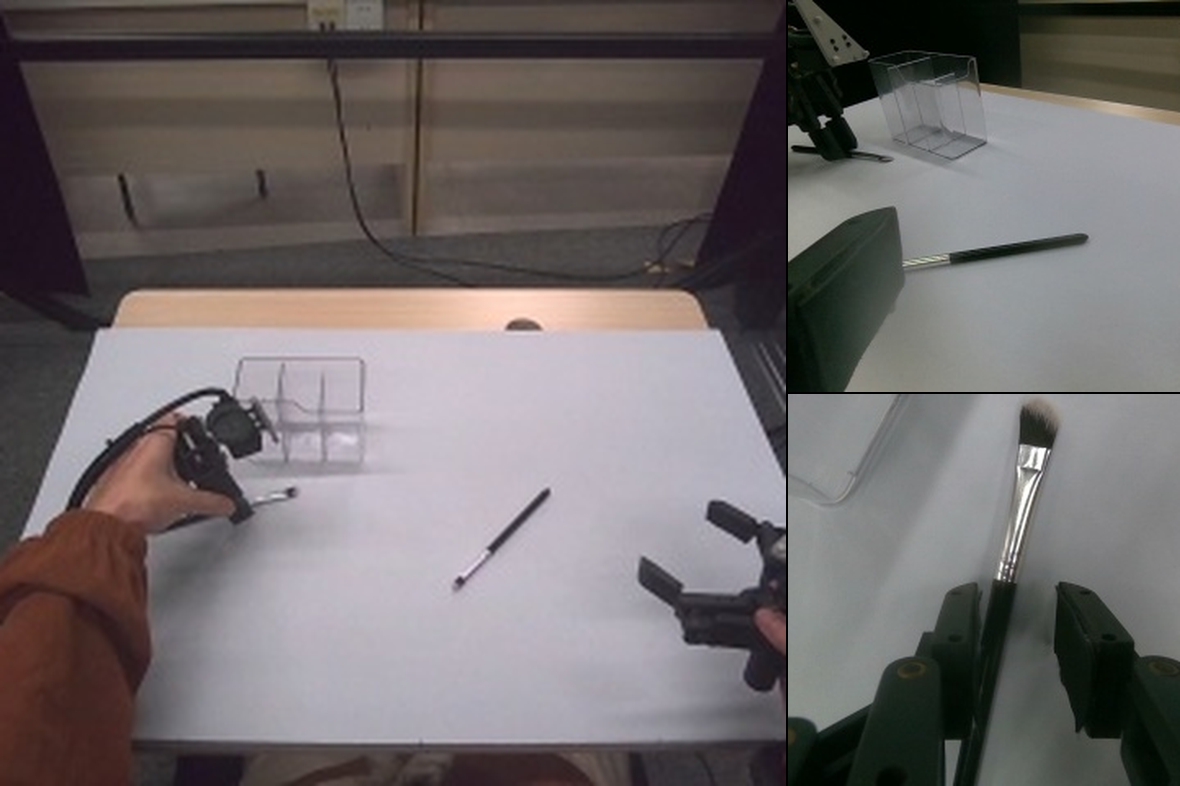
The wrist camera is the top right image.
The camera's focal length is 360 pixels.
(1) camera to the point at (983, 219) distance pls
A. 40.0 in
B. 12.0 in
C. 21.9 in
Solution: B
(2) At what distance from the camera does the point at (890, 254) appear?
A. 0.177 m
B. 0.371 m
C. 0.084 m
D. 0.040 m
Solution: C
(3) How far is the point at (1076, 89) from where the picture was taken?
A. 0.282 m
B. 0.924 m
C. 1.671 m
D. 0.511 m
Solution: C
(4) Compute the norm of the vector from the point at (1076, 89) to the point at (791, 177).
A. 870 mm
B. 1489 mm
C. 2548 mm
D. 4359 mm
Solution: B
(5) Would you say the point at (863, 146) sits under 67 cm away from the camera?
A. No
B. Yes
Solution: B
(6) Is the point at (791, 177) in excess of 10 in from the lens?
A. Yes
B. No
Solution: A
